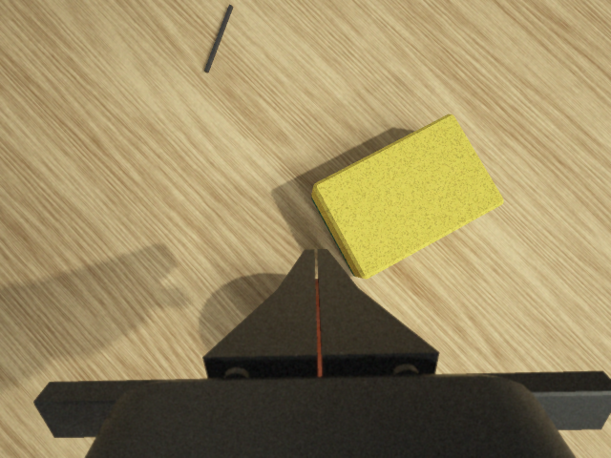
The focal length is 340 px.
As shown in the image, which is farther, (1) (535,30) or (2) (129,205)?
(1) (535,30)

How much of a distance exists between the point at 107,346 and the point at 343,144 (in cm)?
20.4

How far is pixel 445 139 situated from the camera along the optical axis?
20.3 centimetres

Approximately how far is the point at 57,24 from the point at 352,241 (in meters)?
0.255

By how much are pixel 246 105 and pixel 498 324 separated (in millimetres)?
226

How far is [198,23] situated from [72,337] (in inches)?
9.00

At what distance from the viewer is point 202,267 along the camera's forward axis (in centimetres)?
22.3

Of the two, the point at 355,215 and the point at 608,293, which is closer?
the point at 355,215

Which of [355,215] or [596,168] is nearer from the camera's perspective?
[355,215]

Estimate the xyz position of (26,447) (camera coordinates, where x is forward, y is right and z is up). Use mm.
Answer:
(208, -172, -135)

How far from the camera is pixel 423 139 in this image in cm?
20.3

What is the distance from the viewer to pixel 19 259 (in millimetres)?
220

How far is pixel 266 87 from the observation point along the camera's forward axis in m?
0.237

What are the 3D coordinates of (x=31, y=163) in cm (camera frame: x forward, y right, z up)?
(22.7, -18.4, 4.4)

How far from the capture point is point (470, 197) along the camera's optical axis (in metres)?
0.200

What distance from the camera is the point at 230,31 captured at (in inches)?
9.47

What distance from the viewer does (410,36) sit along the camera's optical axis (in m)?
0.244
